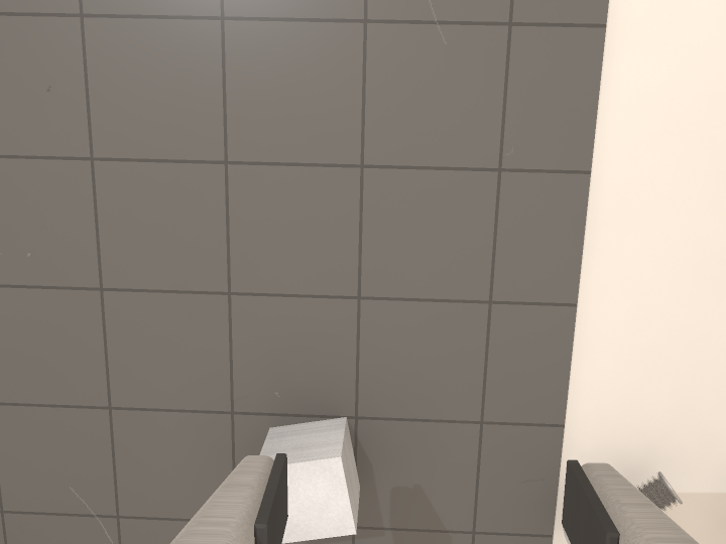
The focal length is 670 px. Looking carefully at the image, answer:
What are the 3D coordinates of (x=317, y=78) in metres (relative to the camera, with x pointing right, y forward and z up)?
(-0.014, 0.202, 0.059)

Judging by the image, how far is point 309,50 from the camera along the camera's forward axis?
0.657ft

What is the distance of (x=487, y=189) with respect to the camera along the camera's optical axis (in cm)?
20.8

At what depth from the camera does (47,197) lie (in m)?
0.21

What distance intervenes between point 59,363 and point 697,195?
0.707 ft

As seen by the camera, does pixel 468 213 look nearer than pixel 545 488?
Yes

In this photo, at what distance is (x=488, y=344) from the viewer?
0.22m

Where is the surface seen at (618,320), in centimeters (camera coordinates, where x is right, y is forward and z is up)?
(8.4, 21.8, -1.6)

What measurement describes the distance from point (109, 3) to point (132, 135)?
0.04m

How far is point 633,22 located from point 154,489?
0.22 m

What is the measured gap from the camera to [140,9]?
0.20m

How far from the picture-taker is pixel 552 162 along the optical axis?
20.5 centimetres

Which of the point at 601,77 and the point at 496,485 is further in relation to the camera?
the point at 496,485

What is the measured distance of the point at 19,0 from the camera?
0.657 feet

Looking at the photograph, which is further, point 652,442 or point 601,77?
point 652,442

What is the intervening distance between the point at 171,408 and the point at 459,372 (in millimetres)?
99

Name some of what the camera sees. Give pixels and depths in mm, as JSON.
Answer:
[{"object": "block", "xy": [318, 479], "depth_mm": 204}]

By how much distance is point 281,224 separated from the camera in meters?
0.21
